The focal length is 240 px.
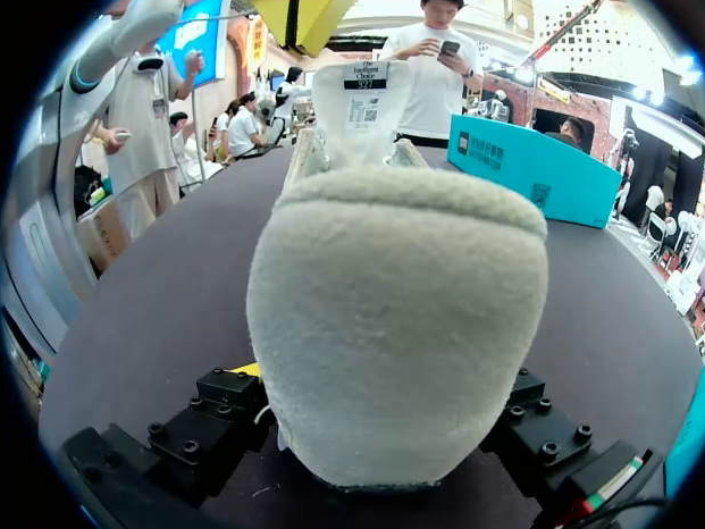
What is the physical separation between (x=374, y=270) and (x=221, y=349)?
0.148 metres

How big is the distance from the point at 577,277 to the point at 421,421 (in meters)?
0.283

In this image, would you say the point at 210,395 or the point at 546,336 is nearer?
the point at 210,395

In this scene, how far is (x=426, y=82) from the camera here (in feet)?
2.678

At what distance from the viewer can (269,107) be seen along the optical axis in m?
2.779

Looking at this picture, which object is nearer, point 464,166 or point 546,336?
point 546,336

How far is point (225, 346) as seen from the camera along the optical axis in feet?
0.467

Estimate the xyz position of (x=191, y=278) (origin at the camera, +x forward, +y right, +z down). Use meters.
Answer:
(0.203, -0.165, 0.013)

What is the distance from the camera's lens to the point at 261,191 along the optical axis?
391 mm

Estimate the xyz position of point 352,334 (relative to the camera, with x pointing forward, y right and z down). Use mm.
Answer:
(44, 0, 13)

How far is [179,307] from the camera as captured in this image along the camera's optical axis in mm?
171

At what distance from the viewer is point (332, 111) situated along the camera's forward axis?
0.134m

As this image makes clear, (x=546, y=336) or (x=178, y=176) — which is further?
(x=178, y=176)

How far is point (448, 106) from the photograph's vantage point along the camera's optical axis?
873mm

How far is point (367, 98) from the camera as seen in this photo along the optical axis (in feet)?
0.419

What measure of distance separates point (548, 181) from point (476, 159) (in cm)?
18.5

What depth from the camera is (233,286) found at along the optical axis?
193 mm

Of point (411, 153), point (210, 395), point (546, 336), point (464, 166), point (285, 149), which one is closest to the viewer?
point (210, 395)

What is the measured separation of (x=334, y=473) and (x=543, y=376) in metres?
0.145

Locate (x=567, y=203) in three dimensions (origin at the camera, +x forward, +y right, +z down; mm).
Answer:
(282, 371, -113)

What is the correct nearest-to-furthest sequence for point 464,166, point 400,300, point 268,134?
point 400,300, point 464,166, point 268,134

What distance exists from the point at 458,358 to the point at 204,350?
0.543 feet

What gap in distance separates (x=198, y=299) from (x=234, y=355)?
79 mm
